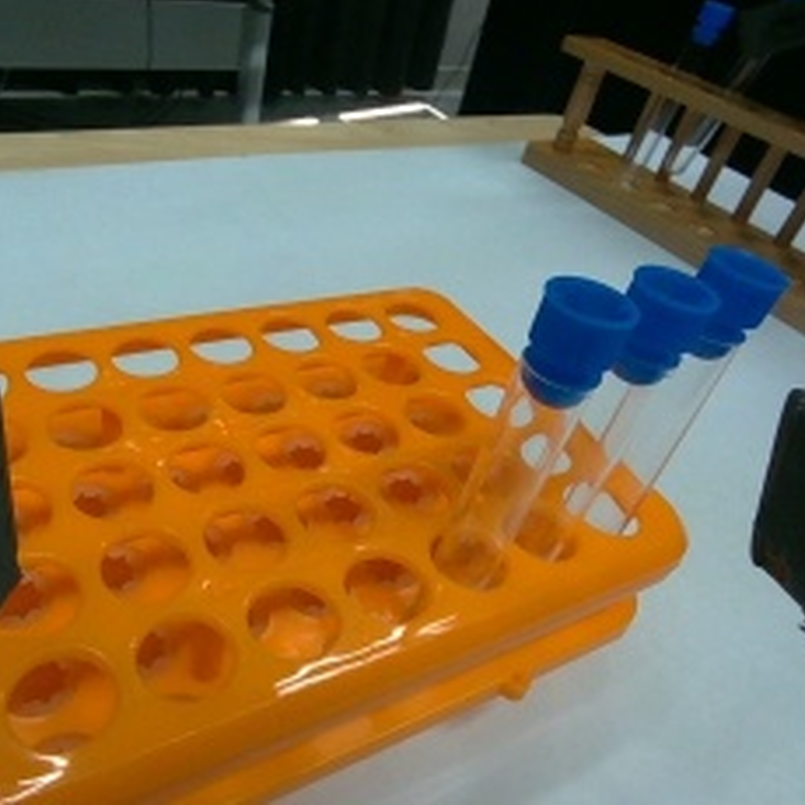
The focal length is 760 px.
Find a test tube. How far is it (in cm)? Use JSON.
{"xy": [586, 316], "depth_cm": 13.2}
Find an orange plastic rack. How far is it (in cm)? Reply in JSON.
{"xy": [232, 638], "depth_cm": 14.5}
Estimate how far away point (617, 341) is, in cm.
12.7
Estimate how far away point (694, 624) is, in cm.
23.2
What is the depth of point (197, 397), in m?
0.200
